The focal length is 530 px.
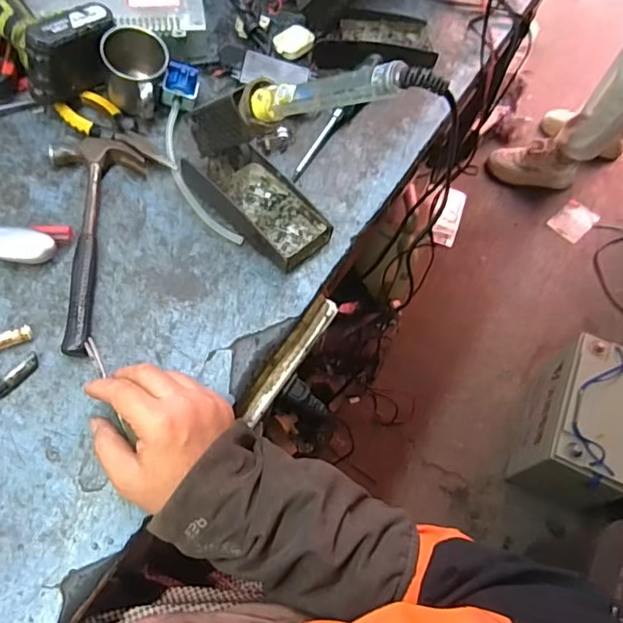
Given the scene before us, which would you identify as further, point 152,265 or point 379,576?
point 152,265

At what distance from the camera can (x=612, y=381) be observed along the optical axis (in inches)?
49.55

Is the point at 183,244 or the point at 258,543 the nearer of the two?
the point at 258,543

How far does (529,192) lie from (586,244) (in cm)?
24.5

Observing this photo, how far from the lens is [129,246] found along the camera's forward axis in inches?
20.90

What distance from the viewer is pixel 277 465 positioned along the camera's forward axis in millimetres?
417

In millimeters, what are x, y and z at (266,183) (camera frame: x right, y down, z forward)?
(-52, -134, 586)

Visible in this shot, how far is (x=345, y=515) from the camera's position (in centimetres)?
41.2

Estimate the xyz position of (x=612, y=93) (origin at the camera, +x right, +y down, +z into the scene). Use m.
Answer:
(0.795, -0.573, 1.597)

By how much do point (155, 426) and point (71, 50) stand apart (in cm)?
41.6

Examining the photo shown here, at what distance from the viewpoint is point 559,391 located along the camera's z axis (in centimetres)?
127.1

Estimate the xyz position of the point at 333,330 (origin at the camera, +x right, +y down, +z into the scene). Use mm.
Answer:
(49, 57, 1399)

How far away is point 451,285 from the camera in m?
1.61

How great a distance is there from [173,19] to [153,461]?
0.53 metres

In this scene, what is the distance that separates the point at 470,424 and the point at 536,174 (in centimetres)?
87.0

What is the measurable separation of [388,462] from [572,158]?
3.637 feet

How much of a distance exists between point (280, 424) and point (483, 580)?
89.8 centimetres

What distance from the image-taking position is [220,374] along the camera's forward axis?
0.47m

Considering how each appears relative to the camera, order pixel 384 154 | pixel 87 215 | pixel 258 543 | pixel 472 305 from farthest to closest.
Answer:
pixel 472 305 > pixel 384 154 > pixel 87 215 > pixel 258 543

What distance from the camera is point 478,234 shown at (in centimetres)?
172.6

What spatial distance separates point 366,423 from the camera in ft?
4.36

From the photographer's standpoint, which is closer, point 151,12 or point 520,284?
point 151,12

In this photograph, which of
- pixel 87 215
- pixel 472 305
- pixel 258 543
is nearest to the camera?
pixel 258 543
